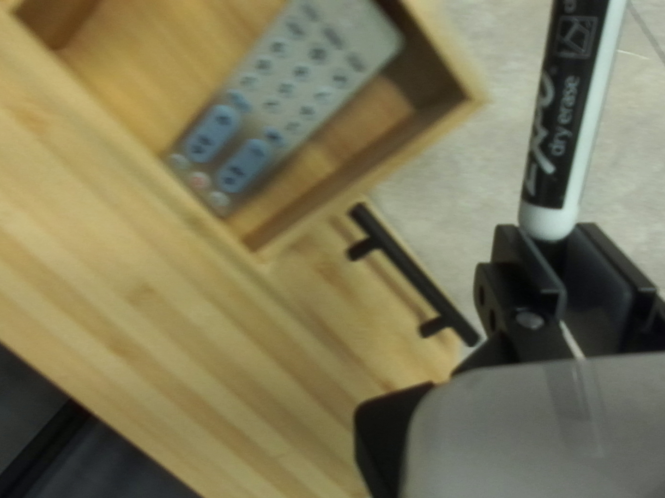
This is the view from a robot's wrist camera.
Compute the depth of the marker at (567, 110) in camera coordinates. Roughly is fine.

13 centimeters or so.

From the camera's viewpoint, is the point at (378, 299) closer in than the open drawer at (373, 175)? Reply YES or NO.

NO

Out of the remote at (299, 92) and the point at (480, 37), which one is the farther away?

The point at (480, 37) is further.

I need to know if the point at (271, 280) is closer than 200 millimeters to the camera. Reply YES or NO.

NO

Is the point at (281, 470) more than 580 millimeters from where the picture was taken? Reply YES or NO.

NO

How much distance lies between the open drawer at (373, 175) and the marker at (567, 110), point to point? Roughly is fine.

Around 10 centimeters, point to point.

